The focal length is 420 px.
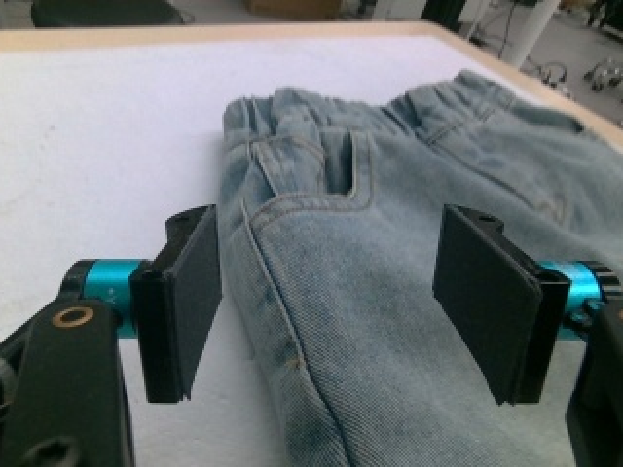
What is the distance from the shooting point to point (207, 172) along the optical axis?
0.734 ft

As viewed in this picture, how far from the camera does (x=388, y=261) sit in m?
0.18

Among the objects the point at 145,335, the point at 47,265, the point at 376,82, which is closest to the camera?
the point at 145,335

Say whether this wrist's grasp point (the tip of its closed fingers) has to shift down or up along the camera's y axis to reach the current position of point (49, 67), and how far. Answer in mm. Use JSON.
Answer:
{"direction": "up", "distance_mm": 107}

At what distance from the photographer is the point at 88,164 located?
0.20 m

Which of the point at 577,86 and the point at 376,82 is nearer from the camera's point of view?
the point at 376,82

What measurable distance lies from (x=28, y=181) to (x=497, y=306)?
0.20 meters

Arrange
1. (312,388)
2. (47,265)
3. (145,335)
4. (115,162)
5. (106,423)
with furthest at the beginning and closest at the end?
1. (115,162)
2. (47,265)
3. (312,388)
4. (145,335)
5. (106,423)

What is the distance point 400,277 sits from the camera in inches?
7.09

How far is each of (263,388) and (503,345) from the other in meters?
0.09

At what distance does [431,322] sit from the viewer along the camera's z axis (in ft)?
0.56

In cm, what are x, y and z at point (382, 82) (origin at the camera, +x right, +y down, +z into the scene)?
(6.0, -13.0, 36.5)

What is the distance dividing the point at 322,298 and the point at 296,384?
0.04m

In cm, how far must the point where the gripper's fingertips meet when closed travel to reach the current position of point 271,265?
5.7

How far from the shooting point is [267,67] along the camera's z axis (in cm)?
33.3

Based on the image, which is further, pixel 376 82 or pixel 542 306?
pixel 376 82

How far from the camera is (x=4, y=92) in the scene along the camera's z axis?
0.23m

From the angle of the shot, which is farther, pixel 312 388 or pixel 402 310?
pixel 402 310

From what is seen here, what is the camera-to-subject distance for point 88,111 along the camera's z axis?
0.23 metres

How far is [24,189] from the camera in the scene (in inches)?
7.20

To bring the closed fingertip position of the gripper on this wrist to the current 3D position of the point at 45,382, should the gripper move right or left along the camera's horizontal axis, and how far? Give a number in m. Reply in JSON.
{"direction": "left", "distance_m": 0.040}

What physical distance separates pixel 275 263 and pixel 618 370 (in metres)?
0.12

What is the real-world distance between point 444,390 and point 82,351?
0.13m

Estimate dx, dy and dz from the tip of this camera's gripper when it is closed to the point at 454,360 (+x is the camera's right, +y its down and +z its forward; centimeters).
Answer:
(5.1, 4.8, 5.4)

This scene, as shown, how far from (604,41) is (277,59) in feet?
13.98

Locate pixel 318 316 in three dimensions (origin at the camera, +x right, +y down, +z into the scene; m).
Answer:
(0.002, 0.029, 0.151)

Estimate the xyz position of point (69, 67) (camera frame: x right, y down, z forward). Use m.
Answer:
(-0.156, -0.107, 0.263)
